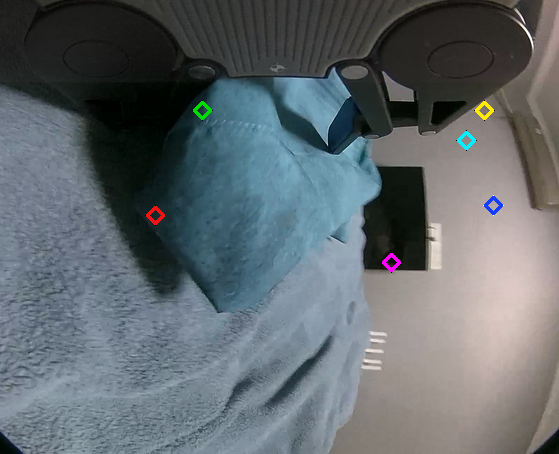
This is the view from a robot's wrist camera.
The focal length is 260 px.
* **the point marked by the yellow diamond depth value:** 2.02 m
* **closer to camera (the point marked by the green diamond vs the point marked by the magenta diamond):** The point marked by the green diamond
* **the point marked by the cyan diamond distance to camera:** 1.97 m
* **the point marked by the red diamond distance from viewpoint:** 0.07 m
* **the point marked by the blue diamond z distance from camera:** 1.68 m
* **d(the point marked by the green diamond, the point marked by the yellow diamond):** 3.14 m
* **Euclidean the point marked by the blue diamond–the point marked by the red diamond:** 2.46 m
